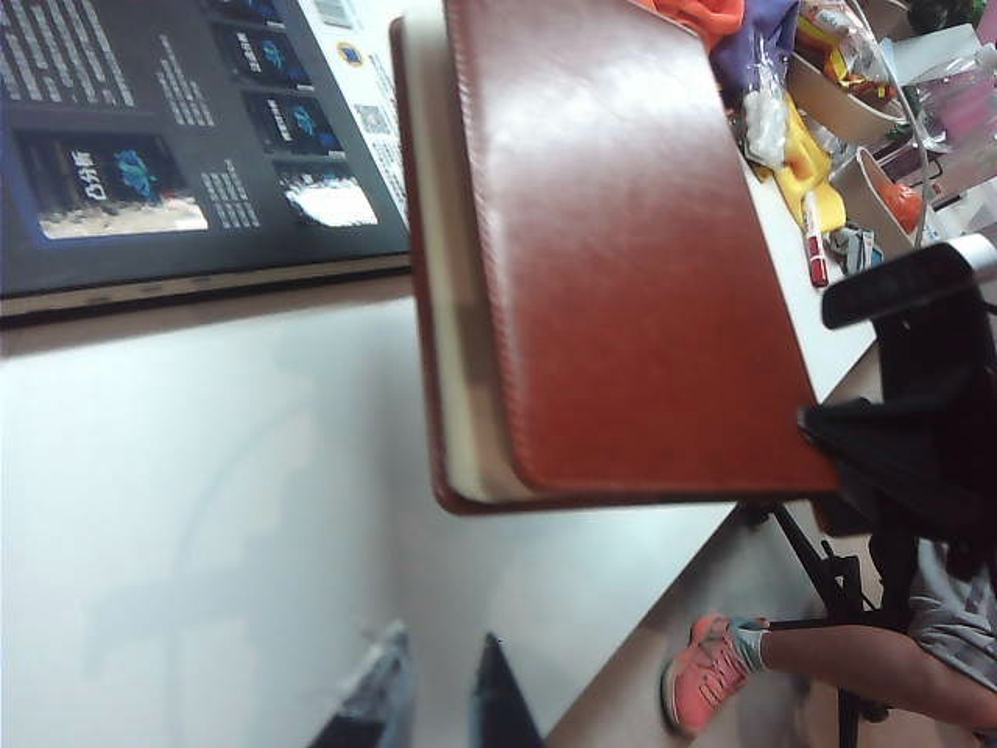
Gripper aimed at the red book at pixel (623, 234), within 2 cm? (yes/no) No.
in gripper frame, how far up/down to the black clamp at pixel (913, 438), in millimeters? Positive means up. -82
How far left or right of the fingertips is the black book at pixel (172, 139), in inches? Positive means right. -5.0
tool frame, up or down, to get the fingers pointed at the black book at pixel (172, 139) up
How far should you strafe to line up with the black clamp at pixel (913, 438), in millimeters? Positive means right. 169
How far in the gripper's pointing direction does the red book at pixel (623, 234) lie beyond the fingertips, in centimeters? 16.8
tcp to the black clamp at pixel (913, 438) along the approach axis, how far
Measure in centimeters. 17.5
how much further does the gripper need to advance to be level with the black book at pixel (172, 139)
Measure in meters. 0.226
